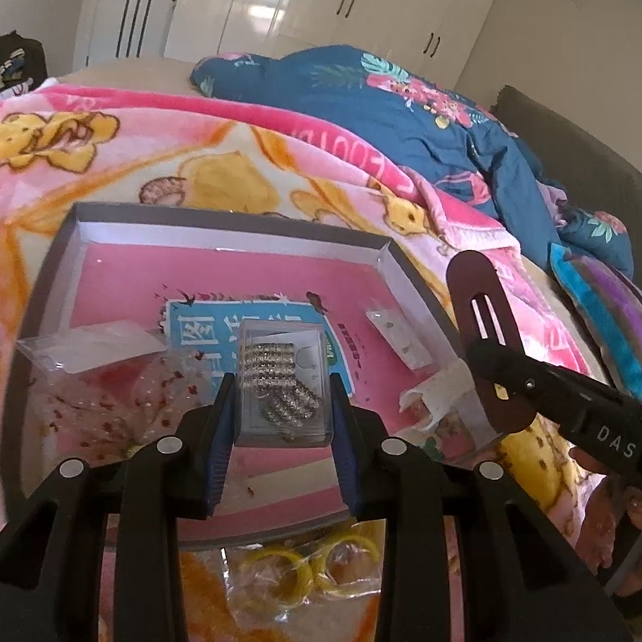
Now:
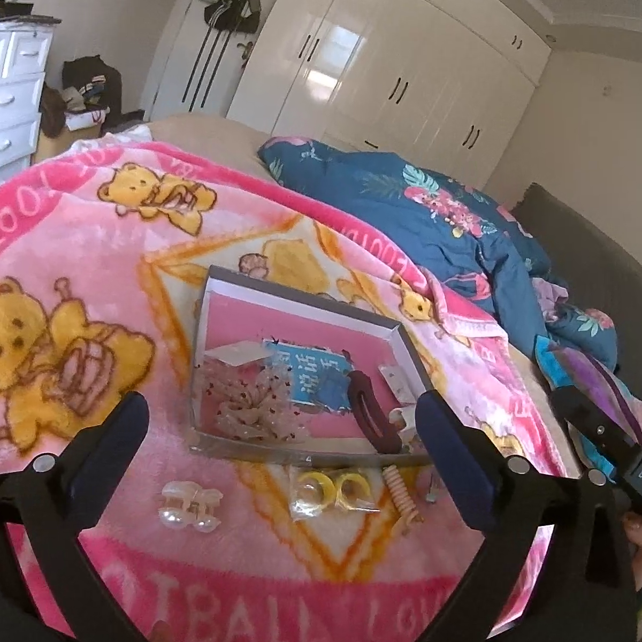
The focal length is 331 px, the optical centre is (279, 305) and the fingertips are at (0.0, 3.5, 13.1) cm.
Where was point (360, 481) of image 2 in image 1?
[362, 545]
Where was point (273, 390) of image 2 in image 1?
[168, 404]
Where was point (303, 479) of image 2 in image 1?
[251, 564]
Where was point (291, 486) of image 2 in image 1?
[231, 578]
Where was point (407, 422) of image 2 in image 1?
[431, 408]
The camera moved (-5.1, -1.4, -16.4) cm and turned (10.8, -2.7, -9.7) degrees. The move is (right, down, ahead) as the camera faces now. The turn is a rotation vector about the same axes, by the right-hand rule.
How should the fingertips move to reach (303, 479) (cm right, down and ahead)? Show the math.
Match in image 1: (251, 564)
Lens distortion: too large to triangulate
Estimated depth ≈ 25.8 cm
Right of the camera ≈ 2.1 cm
Down from the camera ≈ 15.1 cm
Offset = (right, down, depth) - fingertips = (2.1, 15.1, 25.8) - (0.0, 3.5, 13.1) = (2.1, 11.6, 12.7) cm
Is that point where the fingertips would close? no
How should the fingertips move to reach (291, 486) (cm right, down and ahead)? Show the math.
Match in image 1: (231, 578)
Lens distortion: too large to triangulate
Estimated depth ≈ 25.2 cm
Right of the camera ≈ 1.0 cm
Down from the camera ≈ 15.5 cm
Offset = (right, down, depth) - fingertips = (1.0, 15.5, 25.2) - (0.0, 3.5, 13.1) = (1.0, 12.0, 12.1) cm
Is that point where the fingertips would close? no
